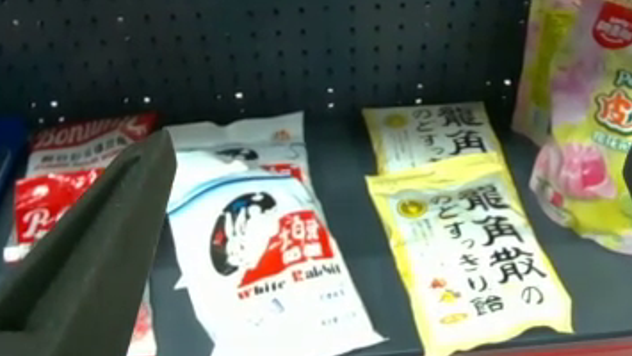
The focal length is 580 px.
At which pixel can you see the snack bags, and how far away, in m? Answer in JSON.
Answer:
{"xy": [469, 235], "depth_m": 0.422}

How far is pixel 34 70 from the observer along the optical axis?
50.4cm

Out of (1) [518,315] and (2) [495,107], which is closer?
(1) [518,315]

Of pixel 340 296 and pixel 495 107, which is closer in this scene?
pixel 340 296

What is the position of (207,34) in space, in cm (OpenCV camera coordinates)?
(-8.8, -11.6, 48.6)

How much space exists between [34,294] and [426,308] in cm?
33.1

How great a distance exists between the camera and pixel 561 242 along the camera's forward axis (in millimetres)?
442

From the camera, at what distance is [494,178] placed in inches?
18.36

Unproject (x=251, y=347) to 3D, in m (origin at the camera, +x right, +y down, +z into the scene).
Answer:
(-0.039, 0.105, 0.365)

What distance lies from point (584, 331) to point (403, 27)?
27.6 centimetres

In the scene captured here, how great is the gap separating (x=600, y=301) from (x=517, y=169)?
0.133 metres

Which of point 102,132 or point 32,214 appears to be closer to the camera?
point 32,214

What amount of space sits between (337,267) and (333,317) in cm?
3.5

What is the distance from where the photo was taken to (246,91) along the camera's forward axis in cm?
52.6

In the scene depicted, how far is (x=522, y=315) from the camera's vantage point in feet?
1.252

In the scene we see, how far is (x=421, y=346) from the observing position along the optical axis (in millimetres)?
384

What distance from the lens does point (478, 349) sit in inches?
14.83

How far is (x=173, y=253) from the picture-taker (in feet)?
1.436
